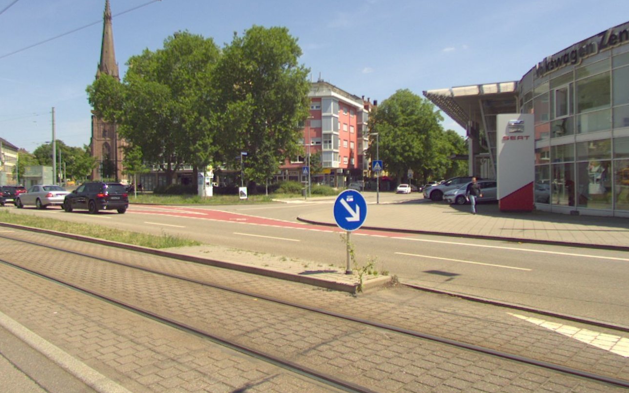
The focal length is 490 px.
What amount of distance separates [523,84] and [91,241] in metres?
25.4

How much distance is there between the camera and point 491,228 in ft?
55.6

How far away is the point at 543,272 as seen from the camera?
8883 mm

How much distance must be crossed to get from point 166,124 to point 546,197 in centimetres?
4959

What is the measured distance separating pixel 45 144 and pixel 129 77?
16209mm

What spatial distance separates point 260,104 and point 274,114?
105 inches

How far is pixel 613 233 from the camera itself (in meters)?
14.8

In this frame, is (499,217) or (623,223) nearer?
(623,223)

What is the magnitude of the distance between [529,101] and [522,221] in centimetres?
1058

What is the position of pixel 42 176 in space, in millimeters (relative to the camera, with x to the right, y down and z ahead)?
(-41042, -2879, 69560)

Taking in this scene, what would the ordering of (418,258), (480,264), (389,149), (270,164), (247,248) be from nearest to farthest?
1. (480,264)
2. (418,258)
3. (247,248)
4. (270,164)
5. (389,149)

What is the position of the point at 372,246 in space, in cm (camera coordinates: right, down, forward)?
(143, 122, 1268)

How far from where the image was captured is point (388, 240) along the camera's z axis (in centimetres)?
1417

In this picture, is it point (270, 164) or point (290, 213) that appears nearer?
point (290, 213)

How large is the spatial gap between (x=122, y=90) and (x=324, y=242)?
188 ft

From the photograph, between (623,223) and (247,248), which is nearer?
(247,248)

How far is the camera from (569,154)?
25.5 meters

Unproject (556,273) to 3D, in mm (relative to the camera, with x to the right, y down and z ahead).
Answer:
(4038, 1252, 8853)

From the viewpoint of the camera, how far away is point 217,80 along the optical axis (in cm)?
5121

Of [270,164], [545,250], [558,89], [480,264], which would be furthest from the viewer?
[270,164]

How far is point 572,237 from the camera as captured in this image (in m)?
14.1

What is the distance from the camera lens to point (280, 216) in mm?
26411

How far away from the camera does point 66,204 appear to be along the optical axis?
25.6 m
